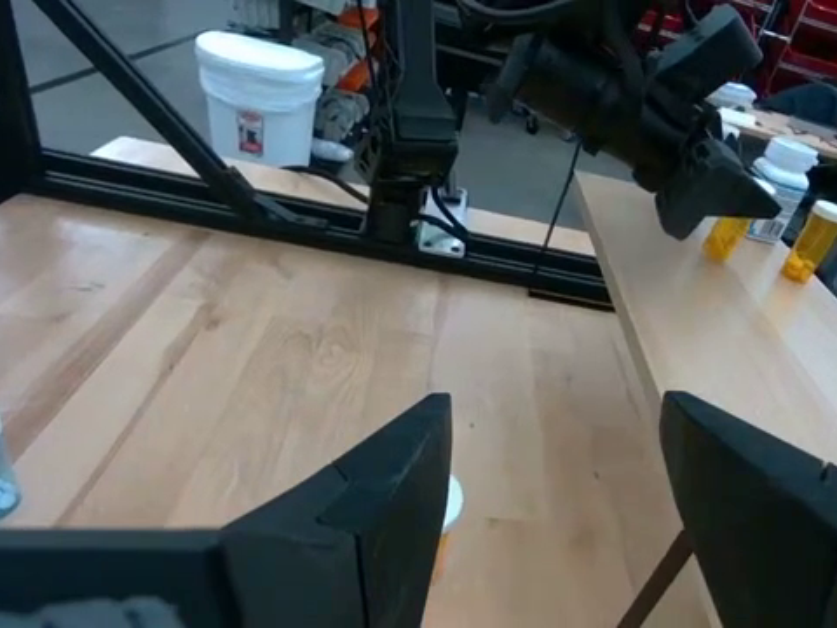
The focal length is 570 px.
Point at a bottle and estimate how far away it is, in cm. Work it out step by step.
Pixel: (830, 217)
Opposite edges: (788, 278), (836, 205)
Size in the image = sqrt((836 - 788)^2 + (278 - 205)^2) = 87 px
Actual size ≈ 6.4 cm
Depth = focal length * actual size / size in the image = 570 * 6.4 / 87 = 41.9 cm
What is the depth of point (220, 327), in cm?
46.0
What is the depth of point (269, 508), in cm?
6.2
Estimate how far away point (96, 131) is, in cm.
244.3
